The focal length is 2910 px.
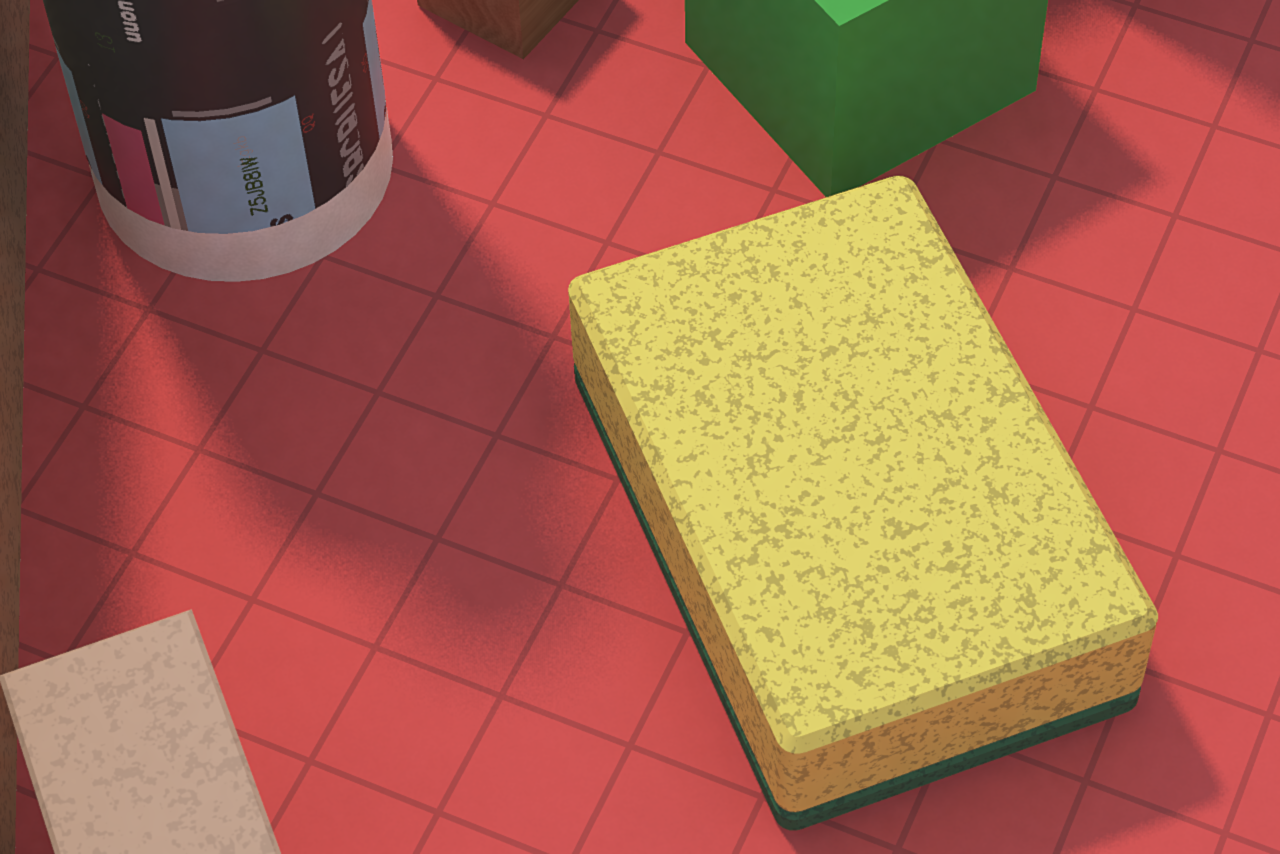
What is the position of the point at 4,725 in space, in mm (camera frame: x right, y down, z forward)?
(-109, 51, 498)

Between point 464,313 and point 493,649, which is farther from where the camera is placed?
point 464,313

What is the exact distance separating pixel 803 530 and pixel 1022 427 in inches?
1.72

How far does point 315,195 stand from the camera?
552 mm

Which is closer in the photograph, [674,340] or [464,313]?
[674,340]

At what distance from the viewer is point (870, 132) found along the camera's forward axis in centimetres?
56.2

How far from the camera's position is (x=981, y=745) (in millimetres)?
494

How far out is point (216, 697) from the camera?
430mm

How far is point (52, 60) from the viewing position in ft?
1.96

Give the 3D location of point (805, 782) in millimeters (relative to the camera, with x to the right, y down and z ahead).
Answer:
(27, 59, 480)

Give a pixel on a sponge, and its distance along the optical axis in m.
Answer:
(856,501), 0.496 m

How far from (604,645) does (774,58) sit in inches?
4.86

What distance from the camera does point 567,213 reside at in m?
0.57

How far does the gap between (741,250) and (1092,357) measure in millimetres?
73

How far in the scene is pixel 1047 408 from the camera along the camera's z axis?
21.39 inches

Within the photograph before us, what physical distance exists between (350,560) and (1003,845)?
0.13m

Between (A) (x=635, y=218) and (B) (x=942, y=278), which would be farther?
(A) (x=635, y=218)

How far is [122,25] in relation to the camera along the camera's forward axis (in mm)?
506
